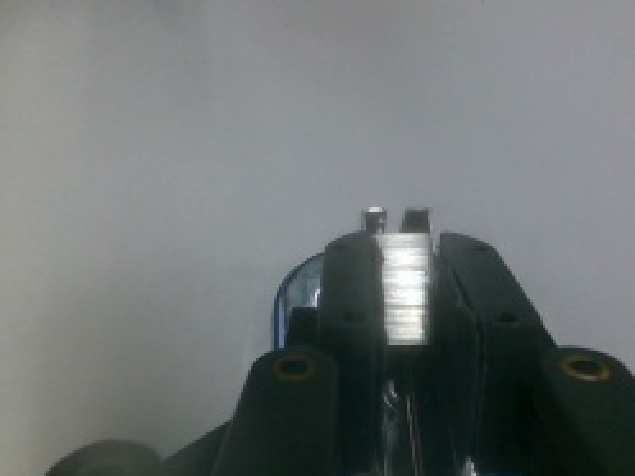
Farther one, point (608, 234) or point (467, 72)?
(a) point (467, 72) (b) point (608, 234)
-> (a)
Is point (321, 157) less than 80 millimetres from the camera?
(a) Yes (b) No
-> (b)
Which one is more distant from the lens: point (331, 290) or point (211, 241)?
(a) point (211, 241) (b) point (331, 290)
-> (a)
Between point (608, 234) and point (457, 157), what's the distance?
(a) 35 millimetres (b) 50 millimetres
-> (b)
Who is nearer to the camera, point (75, 369) or point (457, 157)?
(a) point (457, 157) (b) point (75, 369)
-> (b)
how far is it point (211, 241) to point (321, 157)
(a) 13 millimetres (b) 7 millimetres (c) 43 millimetres (d) 24 millimetres
-> (c)
